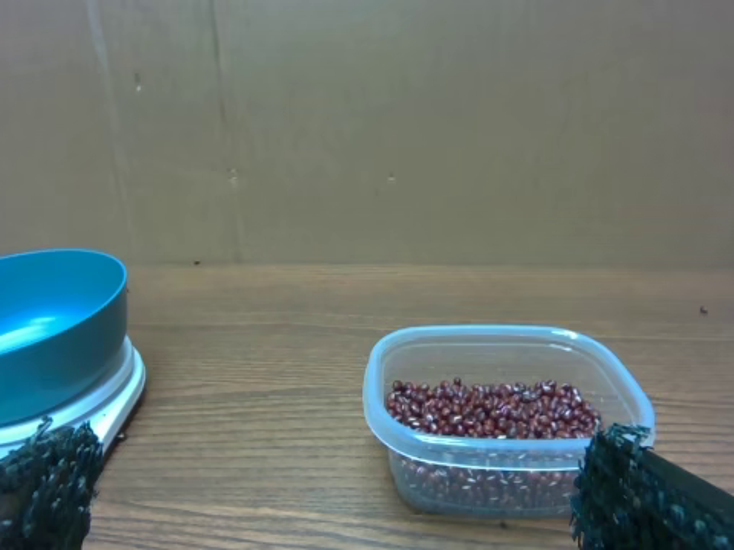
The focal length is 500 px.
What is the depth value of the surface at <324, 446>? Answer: The depth is 349mm.
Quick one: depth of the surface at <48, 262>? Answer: Roughly 404mm.
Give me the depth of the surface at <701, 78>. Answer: That's 527mm.
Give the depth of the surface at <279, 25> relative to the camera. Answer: I'd estimate 518mm.
